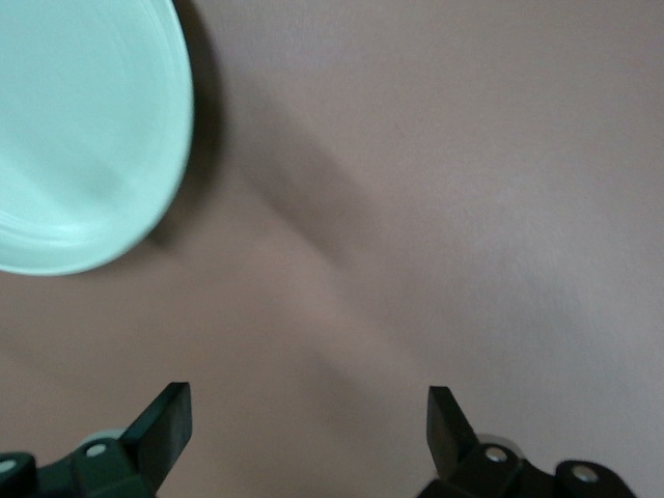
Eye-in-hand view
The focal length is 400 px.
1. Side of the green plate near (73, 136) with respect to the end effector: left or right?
left
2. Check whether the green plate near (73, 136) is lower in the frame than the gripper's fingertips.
no
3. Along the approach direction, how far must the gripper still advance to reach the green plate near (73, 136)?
about 6.7 cm
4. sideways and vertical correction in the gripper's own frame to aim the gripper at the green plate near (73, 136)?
13.5 cm to the left, 12.2 cm up
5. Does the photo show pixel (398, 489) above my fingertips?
no
